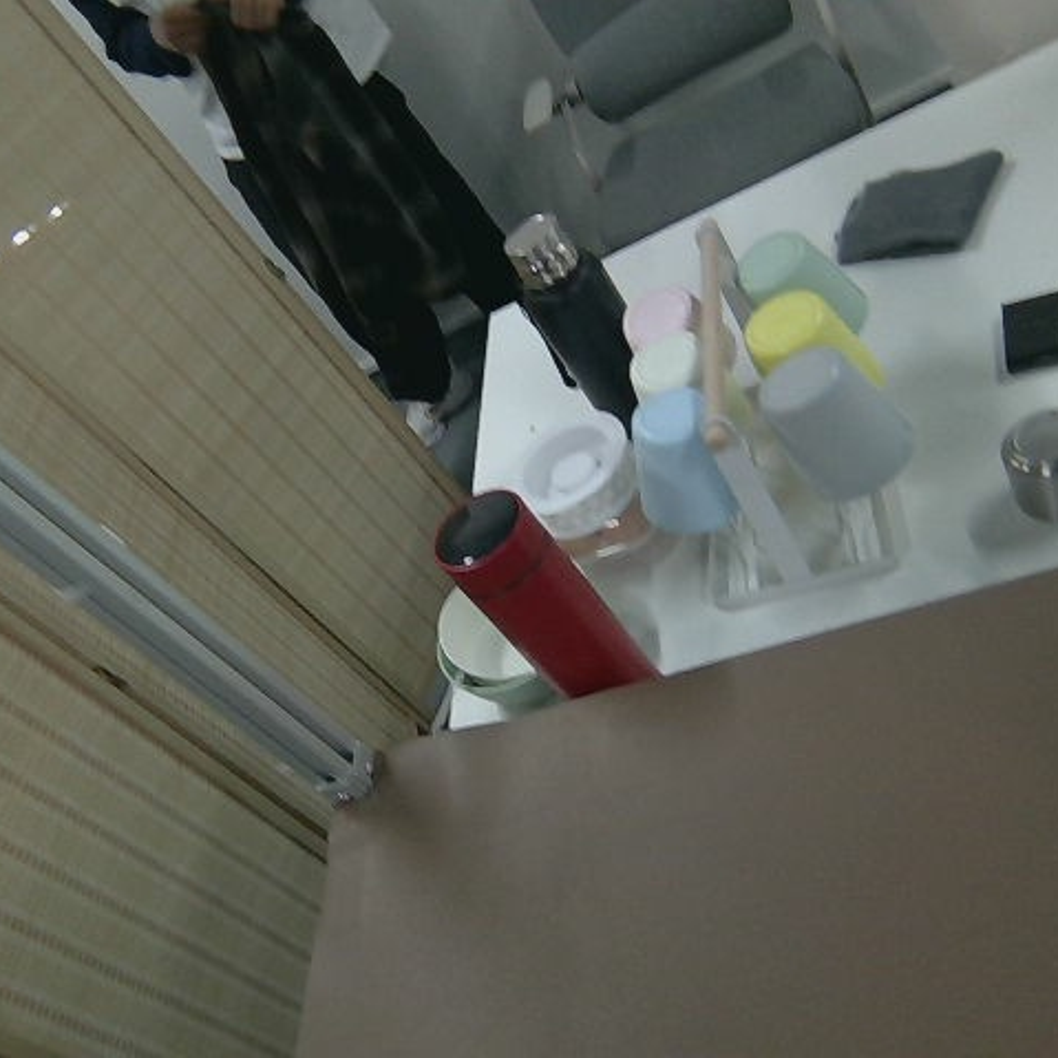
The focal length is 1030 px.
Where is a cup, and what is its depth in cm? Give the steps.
Location: (844, 438)
Opposite edges: (785, 362), (883, 484)
Size in the image = sqrt((883 - 785)^2 + (484 - 362)^2) = 156 px
True size ≈ 11.1 cm
Depth = focal length * true size / size in the image = 1030 * 11.1 / 156 = 73.3 cm
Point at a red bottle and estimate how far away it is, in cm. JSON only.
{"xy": [495, 551], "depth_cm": 64.7}
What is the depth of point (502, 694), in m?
0.84
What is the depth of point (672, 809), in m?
0.59
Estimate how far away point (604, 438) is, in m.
0.93
